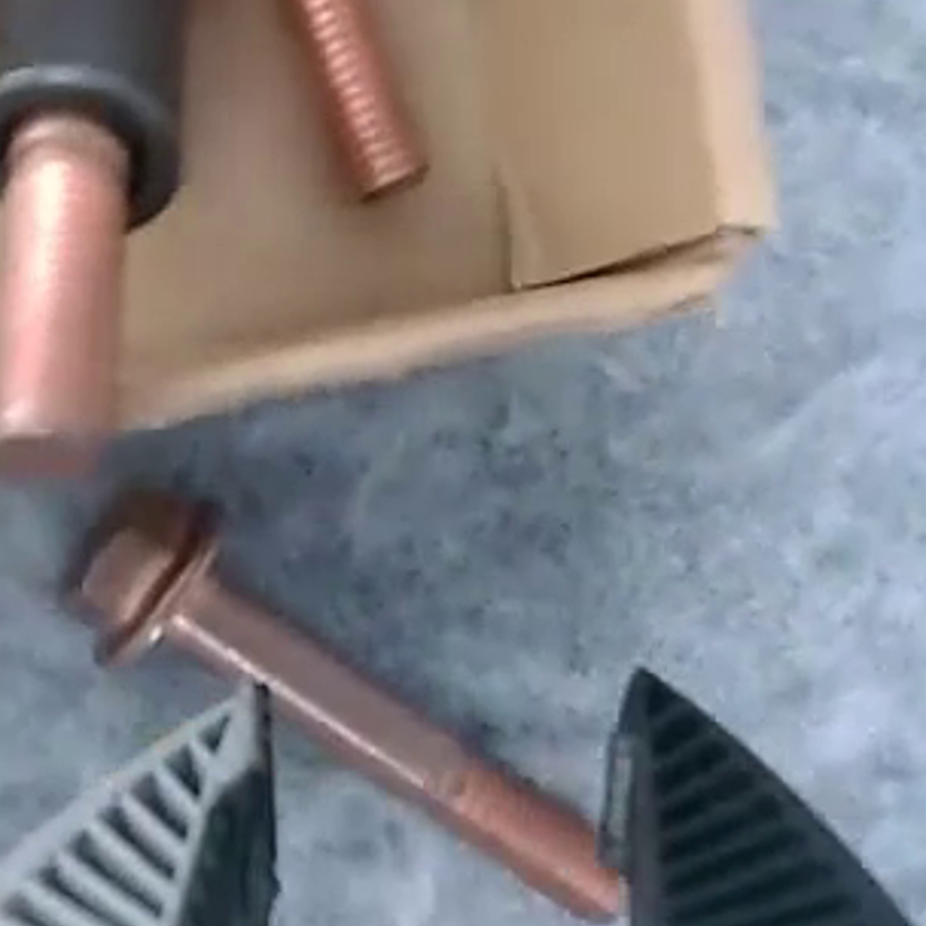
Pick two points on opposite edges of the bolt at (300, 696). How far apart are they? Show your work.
Real span ≈ 6.5 cm
Edges: (99, 533), (538, 891)
Span in the image = √((538 - 99)² + (891 - 533)²) = 566 px
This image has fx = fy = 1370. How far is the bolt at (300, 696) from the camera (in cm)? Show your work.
Distance from the camera = focal length × real span / span in the image = 1370 × 6.5 / 566 = 15.7 cm
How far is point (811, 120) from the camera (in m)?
0.17
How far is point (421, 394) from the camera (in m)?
0.15
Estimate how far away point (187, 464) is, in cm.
14.7
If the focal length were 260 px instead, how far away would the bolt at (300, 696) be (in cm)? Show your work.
Distance from the camera = focal length × real span / span in the image = 260 × 6.5 / 566 = 3.0 cm
